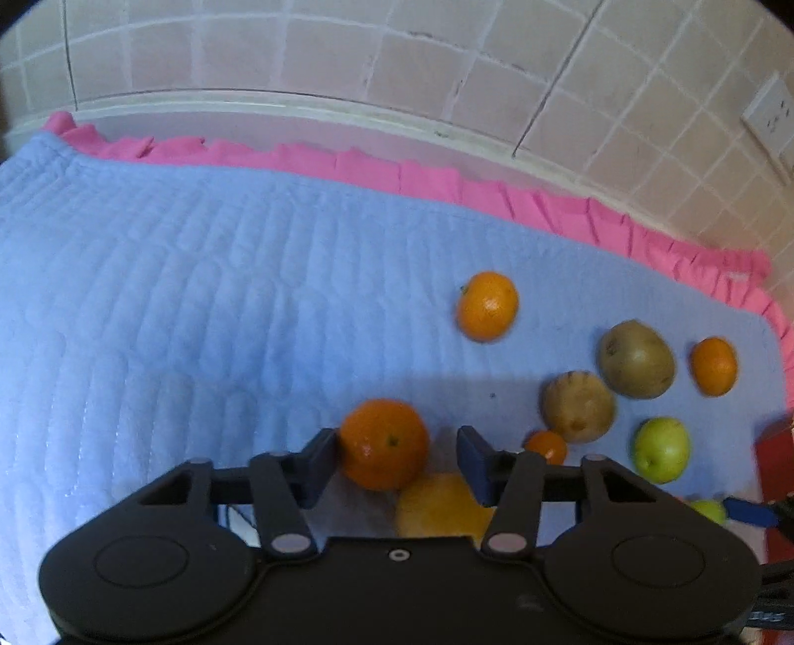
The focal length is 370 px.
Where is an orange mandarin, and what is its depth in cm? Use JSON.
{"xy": [385, 443], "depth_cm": 13.3}
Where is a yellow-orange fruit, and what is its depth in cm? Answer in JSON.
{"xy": [442, 507], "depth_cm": 13.2}
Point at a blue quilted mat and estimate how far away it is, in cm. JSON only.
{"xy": [199, 298], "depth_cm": 16.0}
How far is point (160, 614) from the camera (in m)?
0.034
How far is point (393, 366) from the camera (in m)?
0.191
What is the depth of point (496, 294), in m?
0.192
